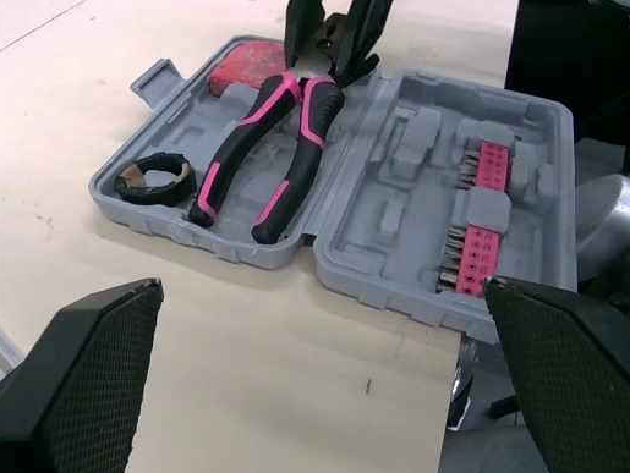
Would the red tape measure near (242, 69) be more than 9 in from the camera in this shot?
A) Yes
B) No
A

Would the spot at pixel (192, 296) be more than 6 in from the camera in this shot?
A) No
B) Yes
B

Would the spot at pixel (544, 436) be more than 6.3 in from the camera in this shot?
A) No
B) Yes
A

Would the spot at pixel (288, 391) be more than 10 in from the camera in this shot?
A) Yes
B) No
B

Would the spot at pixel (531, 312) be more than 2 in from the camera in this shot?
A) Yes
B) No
A

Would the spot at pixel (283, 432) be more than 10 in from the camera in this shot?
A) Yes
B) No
B

